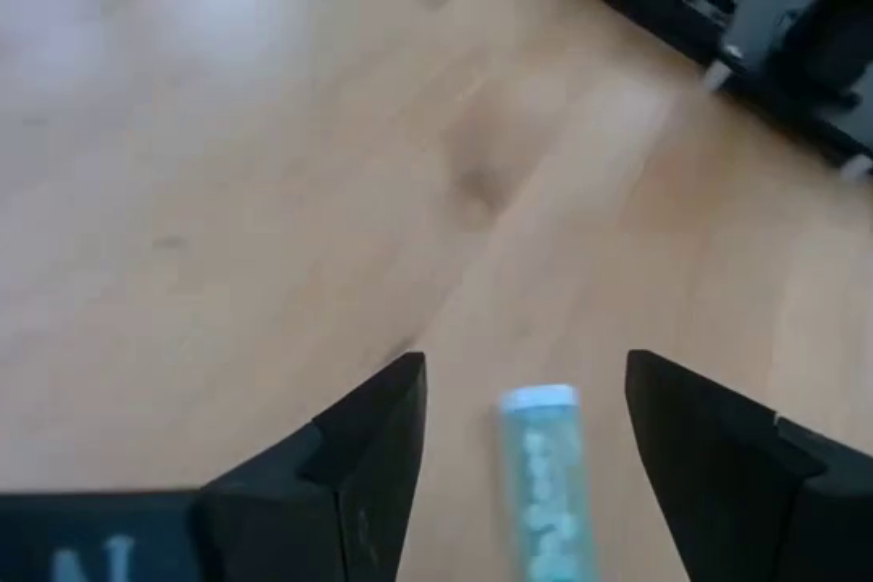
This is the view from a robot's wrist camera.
The forward distance from the fingertips along the gripper's pointing direction to the white cap at x=550, y=395 is 7 centimeters.
To grasp the white cap at x=550, y=395, the jaws have to slide right.
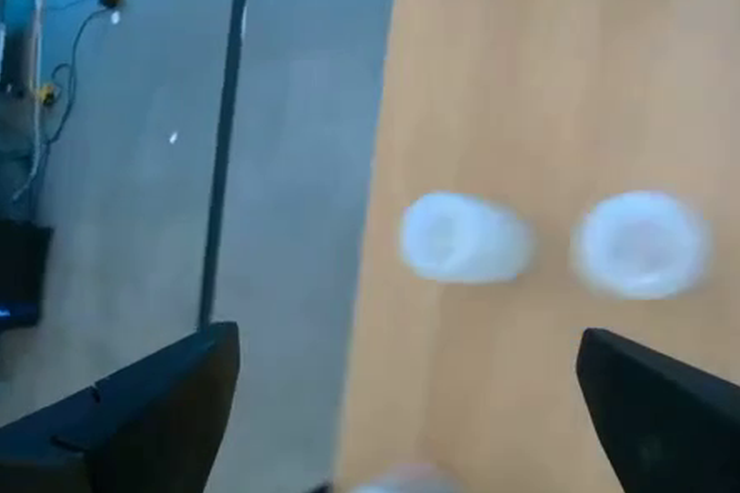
The forward distance from the fingertips along the gripper's pointing direction to the white cap at x=640, y=242 is 5 centimeters.
To grasp the white cap at x=640, y=242, the jaws have to slide right.
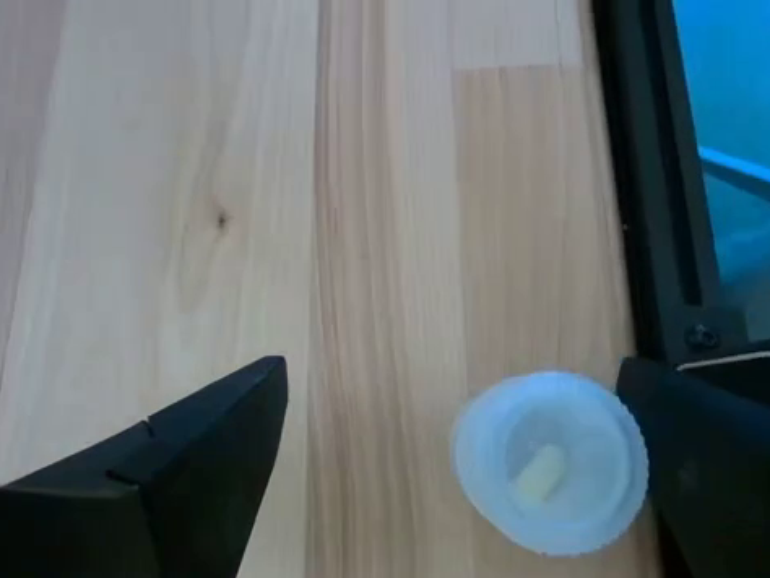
To grasp the white cap at x=548, y=440, the jaws have to slide right.
